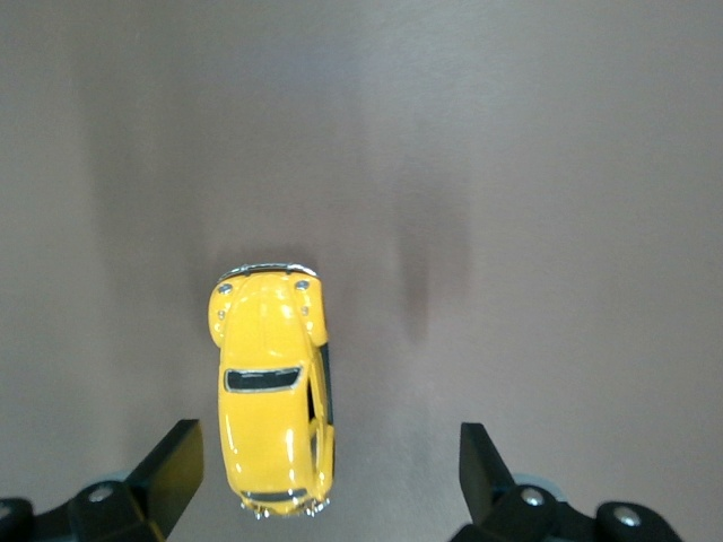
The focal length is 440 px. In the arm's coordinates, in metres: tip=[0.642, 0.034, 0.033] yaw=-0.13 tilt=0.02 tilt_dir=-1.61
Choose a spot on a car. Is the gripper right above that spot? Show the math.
Car: pixel (275, 388)
Where the gripper would land: (339, 395)
Error right in the picture ≈ -0.021 m
Error up in the picture ≈ 0.019 m
Picture right, in the arm's axes = (cos(yaw), sin(yaw)) = (cos(-0.13), sin(-0.13)) = (0.992, -0.130)
Picture up, in the arm's axes = (-sin(yaw), cos(yaw)) = (0.130, 0.992)
Move = error right * picture right + error up * picture up = -0.021 * (0.992, -0.130) + 0.019 * (0.130, 0.992) = (-0.018, 0.022) m
Target = tip + move = (0.642, 0.034) + (-0.018, 0.022) = (0.624, 0.056) m
Length of the move = sqrt((-0.018)^2 + 0.022^2) = 0.028 m
Lined up (within 0.02 m)? 0.028 >= 0.02, so no
